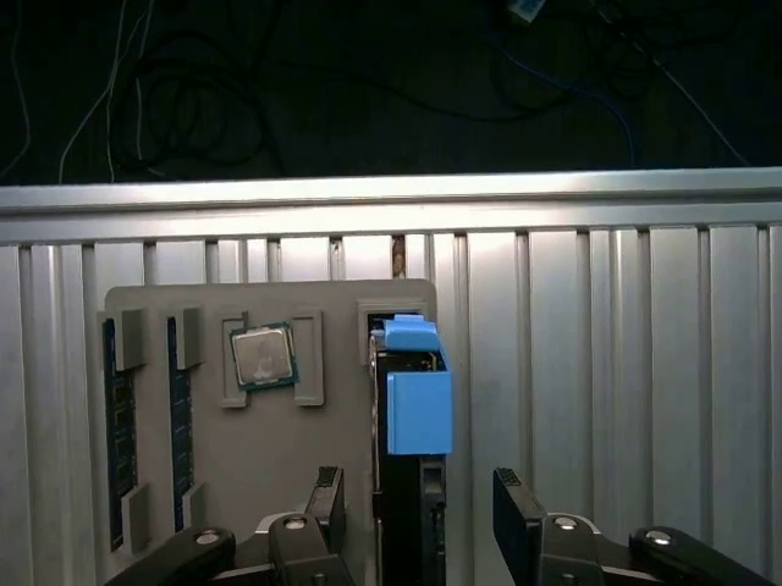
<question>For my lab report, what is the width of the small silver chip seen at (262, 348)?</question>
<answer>3.5 cm</answer>
